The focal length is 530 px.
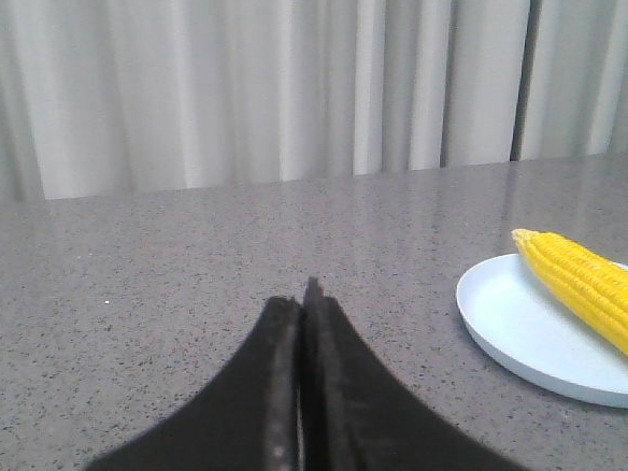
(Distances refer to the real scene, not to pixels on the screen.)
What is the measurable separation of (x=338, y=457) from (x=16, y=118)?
0.72m

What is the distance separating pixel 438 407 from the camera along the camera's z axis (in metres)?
0.34

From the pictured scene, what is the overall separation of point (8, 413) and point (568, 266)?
408 millimetres

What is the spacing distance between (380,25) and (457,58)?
14.0 cm

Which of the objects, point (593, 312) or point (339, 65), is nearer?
point (593, 312)

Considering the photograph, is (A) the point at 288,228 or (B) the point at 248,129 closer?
(A) the point at 288,228

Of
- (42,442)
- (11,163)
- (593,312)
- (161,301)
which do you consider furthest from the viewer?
(11,163)

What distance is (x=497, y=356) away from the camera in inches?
14.59

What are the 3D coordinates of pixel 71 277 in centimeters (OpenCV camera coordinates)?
(-22.9, 4.0, 49.9)

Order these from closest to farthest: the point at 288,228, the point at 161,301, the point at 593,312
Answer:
the point at 593,312 < the point at 161,301 < the point at 288,228

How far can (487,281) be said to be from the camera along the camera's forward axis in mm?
462

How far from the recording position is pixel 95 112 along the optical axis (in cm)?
66.6

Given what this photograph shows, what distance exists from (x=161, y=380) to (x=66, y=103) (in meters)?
0.43

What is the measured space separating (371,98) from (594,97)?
0.36 m

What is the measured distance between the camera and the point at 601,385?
35.6 centimetres

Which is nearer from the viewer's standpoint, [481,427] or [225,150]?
[481,427]

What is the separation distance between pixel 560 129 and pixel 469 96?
0.17m

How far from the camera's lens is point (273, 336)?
0.10 meters

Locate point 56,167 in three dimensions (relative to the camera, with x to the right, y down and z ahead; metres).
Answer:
(-0.331, -0.088, 0.673)

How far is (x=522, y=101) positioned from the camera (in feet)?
2.61

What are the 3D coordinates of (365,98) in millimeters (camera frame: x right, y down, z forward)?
(71, -190, 726)

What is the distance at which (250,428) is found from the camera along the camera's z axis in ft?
0.22

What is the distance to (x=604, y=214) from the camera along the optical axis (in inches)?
24.43
